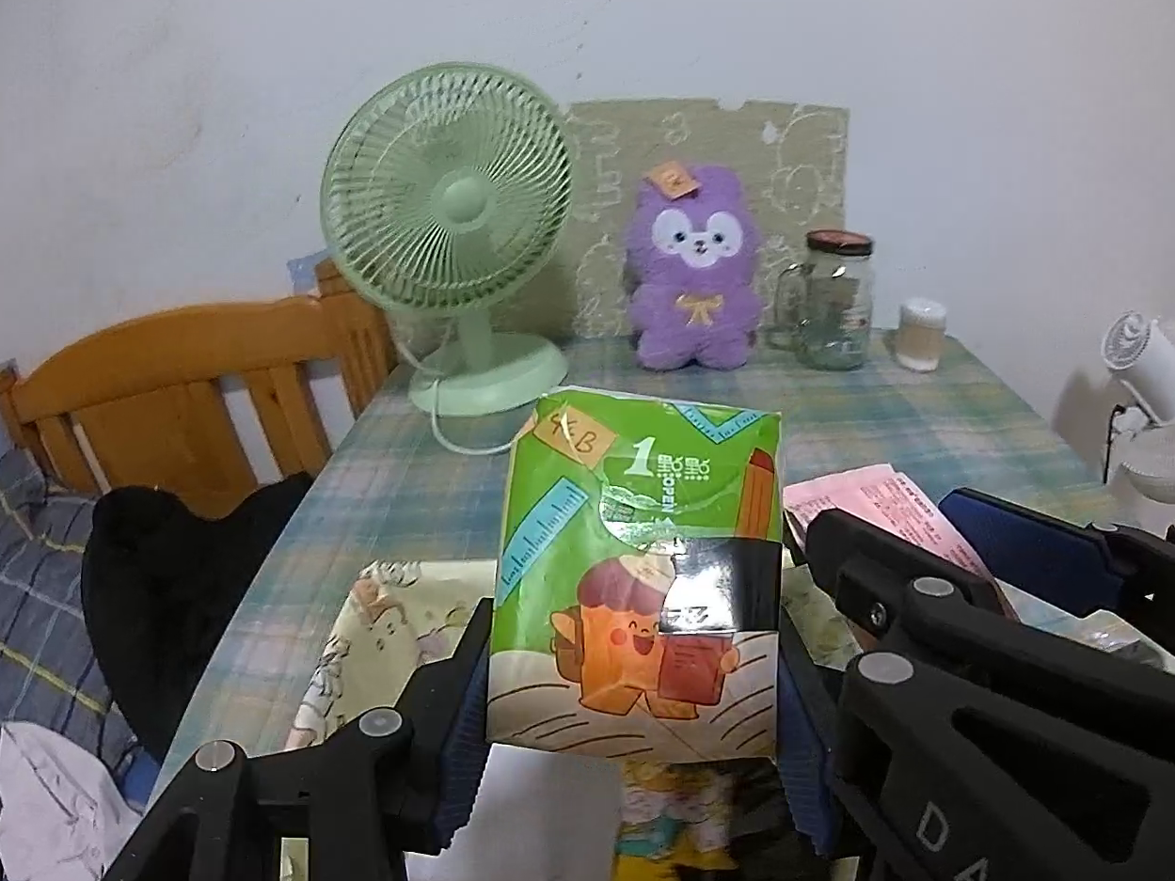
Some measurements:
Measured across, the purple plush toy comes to 13.0 cm.
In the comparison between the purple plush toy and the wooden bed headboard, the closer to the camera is the purple plush toy.
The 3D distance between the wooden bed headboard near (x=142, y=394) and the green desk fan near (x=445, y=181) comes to 68.8 cm.
